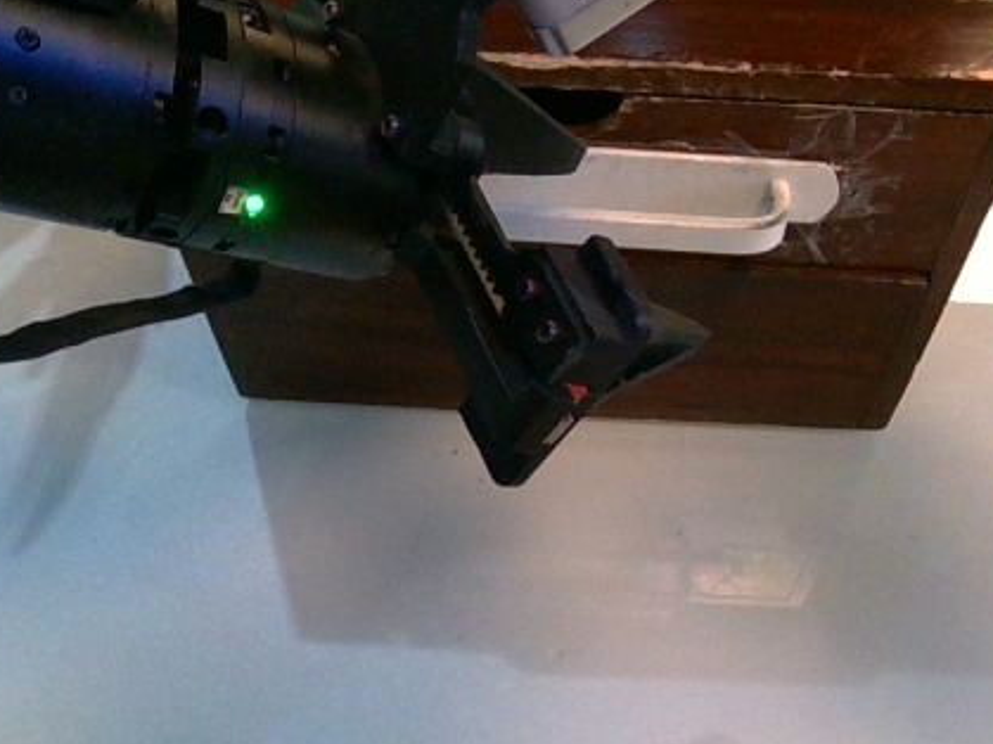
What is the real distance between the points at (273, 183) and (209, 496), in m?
0.32
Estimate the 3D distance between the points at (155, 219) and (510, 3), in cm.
8.6
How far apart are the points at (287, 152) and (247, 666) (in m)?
0.31
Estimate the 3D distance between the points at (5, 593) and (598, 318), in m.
0.43
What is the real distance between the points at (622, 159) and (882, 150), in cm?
10.3
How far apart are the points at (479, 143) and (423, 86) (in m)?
0.02
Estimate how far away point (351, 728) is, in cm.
42.8
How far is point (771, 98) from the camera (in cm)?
35.6
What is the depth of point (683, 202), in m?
0.38
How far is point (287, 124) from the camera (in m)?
0.19
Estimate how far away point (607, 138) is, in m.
0.37
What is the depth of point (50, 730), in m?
0.40
